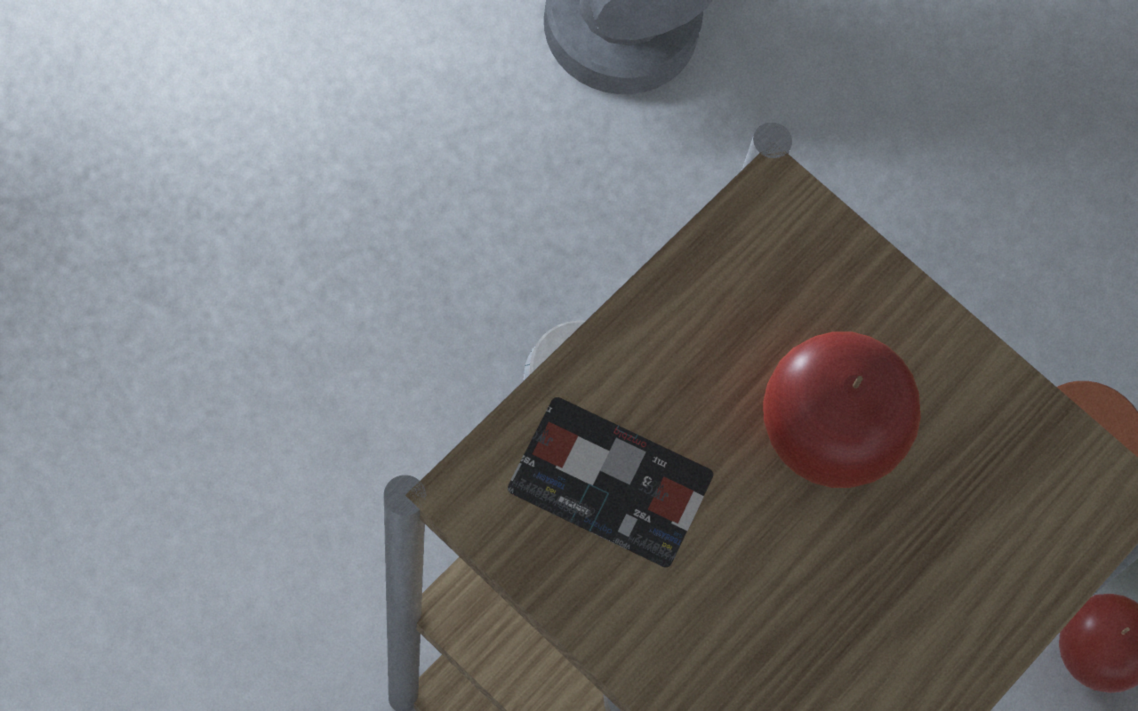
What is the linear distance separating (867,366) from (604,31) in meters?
0.62

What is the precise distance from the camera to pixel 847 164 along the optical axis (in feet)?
5.44

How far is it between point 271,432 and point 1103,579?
0.68m

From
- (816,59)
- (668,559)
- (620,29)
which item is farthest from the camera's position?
(816,59)

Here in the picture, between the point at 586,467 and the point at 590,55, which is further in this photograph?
the point at 590,55

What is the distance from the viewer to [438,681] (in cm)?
148.3

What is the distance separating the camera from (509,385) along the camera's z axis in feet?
5.17

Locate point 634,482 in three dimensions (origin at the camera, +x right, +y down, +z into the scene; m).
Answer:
(0.031, 0.060, 1.054)

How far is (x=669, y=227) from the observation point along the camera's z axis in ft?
5.34

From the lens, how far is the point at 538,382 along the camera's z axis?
106.9cm

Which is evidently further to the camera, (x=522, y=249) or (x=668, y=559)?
(x=522, y=249)

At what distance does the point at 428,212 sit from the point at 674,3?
23.6 centimetres

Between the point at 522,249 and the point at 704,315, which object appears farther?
the point at 522,249

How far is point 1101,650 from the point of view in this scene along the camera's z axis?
1481mm

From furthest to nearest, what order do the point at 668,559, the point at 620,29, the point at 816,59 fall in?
the point at 816,59 → the point at 620,29 → the point at 668,559

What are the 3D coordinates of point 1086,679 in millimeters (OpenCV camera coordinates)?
(350, 219, 1495)

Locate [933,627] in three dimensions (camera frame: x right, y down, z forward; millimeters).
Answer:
(172, 128, 1041)

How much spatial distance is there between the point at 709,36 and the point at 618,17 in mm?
148

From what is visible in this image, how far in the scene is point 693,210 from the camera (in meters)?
1.64

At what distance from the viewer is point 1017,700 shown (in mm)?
1524

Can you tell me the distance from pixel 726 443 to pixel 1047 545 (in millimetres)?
161

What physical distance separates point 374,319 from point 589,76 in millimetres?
246

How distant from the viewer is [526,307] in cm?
159.9
